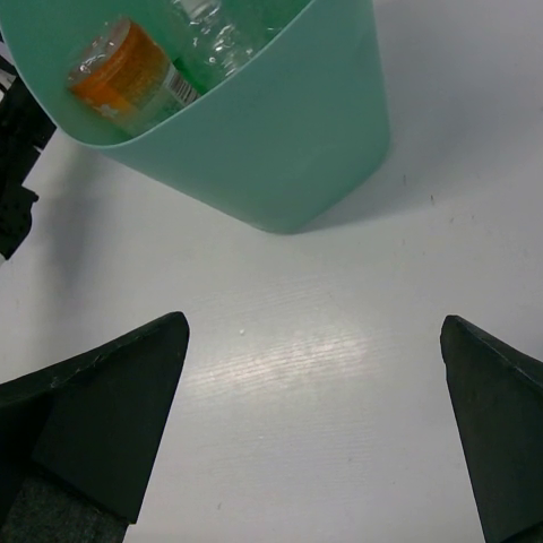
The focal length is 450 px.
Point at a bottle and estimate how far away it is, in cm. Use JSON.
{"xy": [123, 76], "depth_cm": 29.2}
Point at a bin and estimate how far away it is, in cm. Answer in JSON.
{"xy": [272, 147], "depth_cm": 29.2}
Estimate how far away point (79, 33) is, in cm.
31.5
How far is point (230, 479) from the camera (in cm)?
44.8
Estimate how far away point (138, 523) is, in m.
0.465
